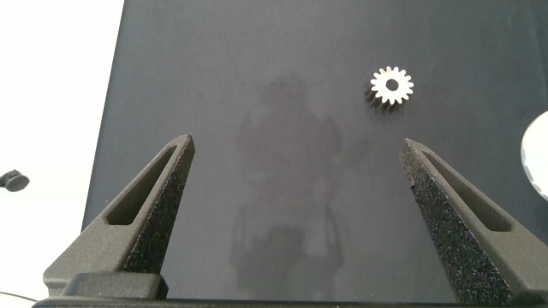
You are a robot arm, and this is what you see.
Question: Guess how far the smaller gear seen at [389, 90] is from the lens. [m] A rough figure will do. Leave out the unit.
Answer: 0.33

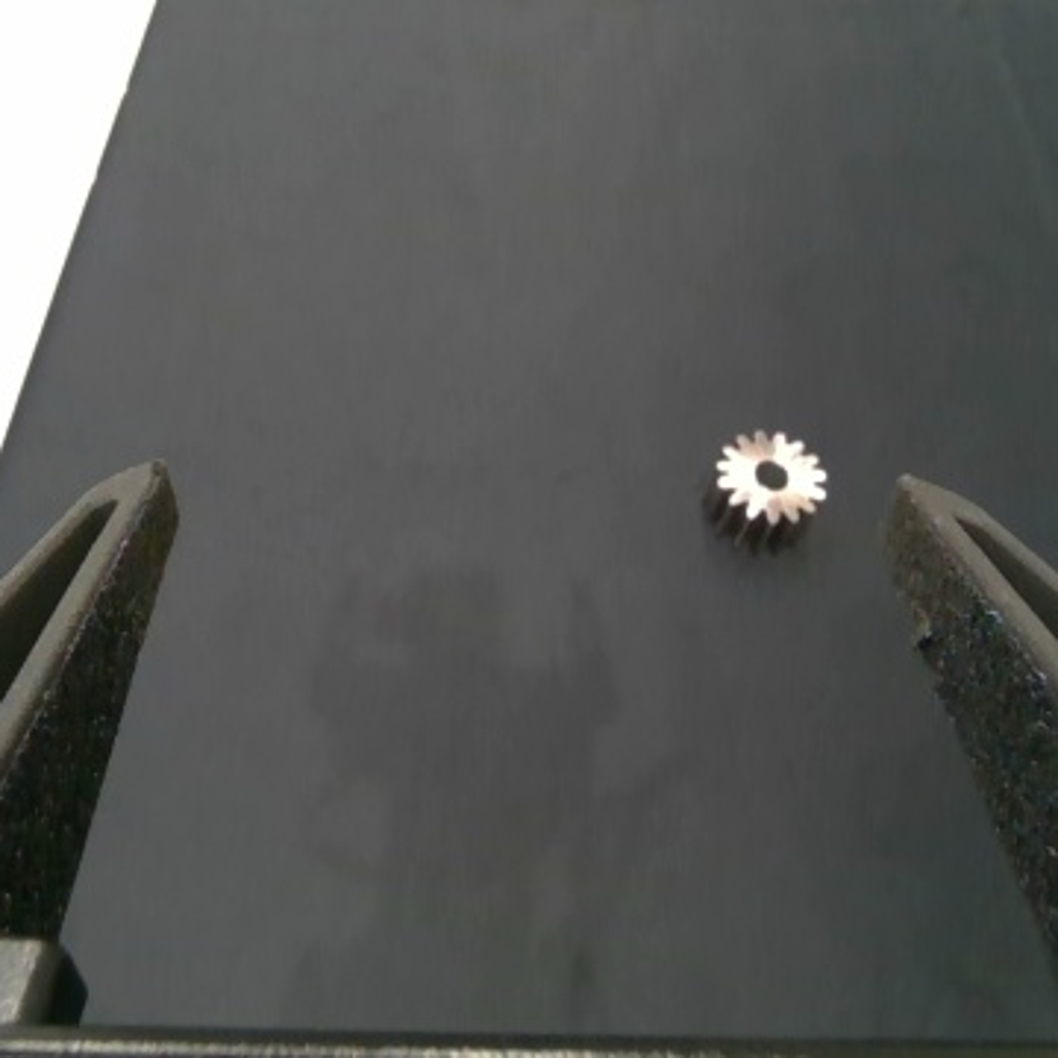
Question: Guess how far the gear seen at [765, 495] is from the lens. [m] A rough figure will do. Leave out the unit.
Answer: 0.43

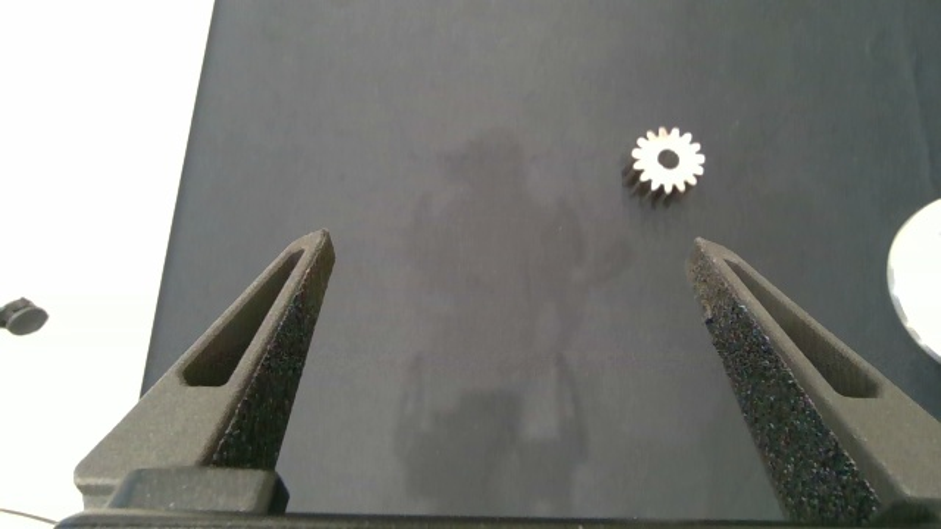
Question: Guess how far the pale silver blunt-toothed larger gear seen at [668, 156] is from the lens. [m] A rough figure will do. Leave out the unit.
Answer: 0.34

